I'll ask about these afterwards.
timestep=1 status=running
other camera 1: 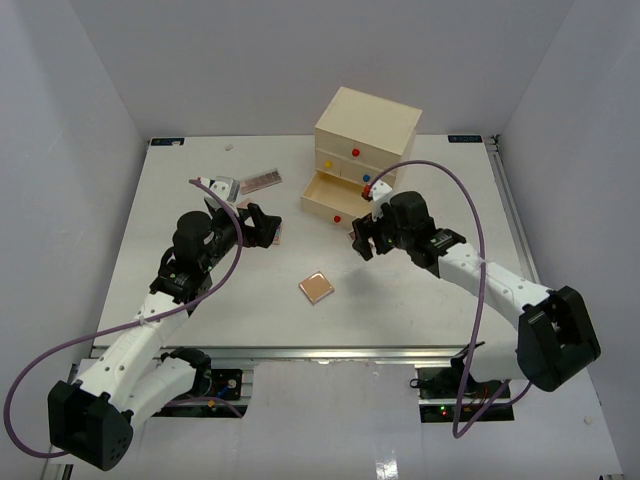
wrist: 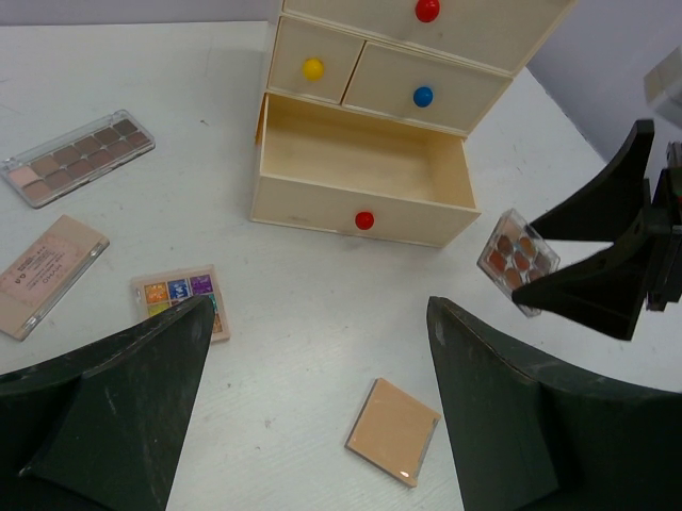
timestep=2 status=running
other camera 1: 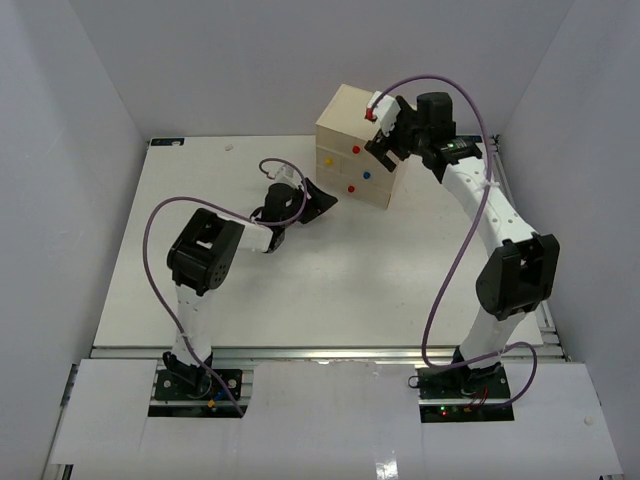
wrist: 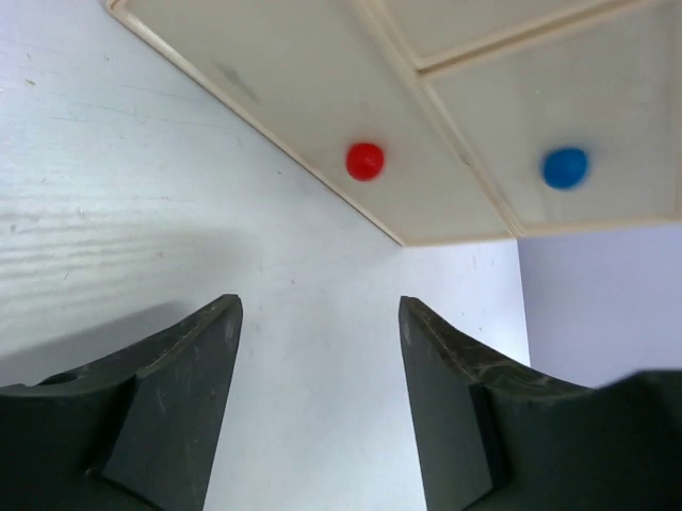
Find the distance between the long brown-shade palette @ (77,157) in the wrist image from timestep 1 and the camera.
Looks like 400 mm.

